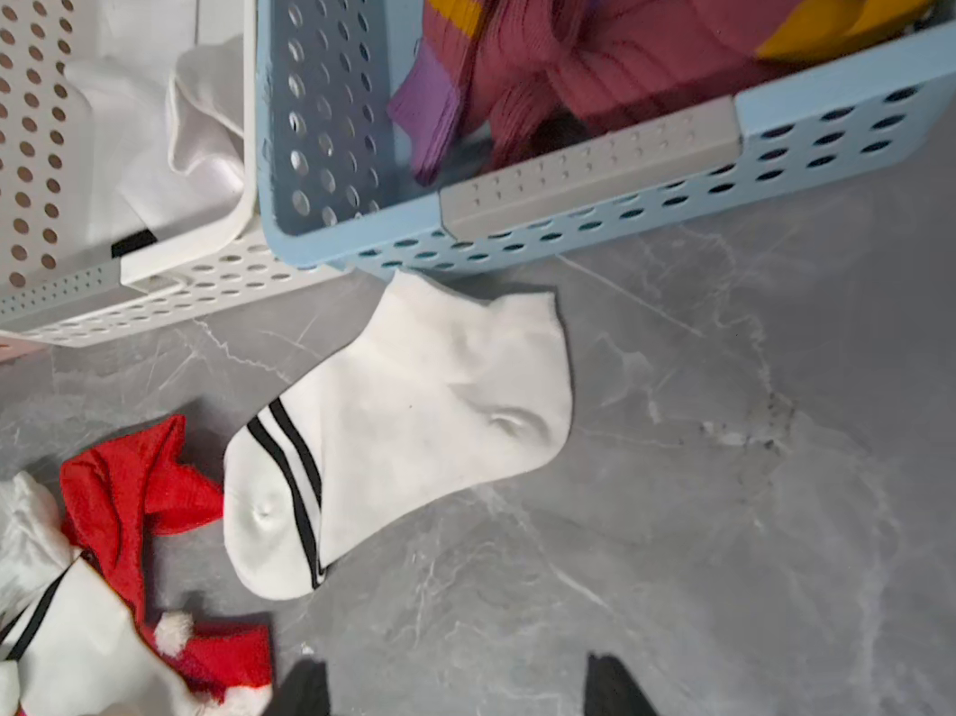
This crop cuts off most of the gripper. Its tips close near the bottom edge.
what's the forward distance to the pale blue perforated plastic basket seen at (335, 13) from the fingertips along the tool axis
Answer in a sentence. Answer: Along where the gripper points, the separation between its tips and the pale blue perforated plastic basket seen at (335, 13) is 23.2 cm.
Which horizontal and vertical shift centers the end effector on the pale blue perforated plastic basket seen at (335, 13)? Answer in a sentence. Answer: The in-plane displacement between the gripper axis and the pale blue perforated plastic basket seen at (335, 13) amounts to 4.7 cm to the left and 9.1 cm up.
